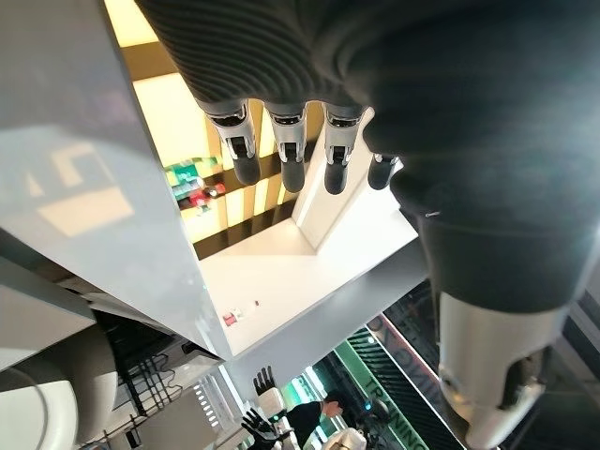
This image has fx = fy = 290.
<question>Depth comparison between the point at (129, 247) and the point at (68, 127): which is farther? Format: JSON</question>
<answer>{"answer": "point at (129, 247)"}</answer>
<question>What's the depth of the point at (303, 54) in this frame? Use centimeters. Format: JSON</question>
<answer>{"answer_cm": 7.1}</answer>
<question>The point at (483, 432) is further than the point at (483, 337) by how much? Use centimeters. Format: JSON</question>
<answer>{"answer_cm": 3.4}</answer>
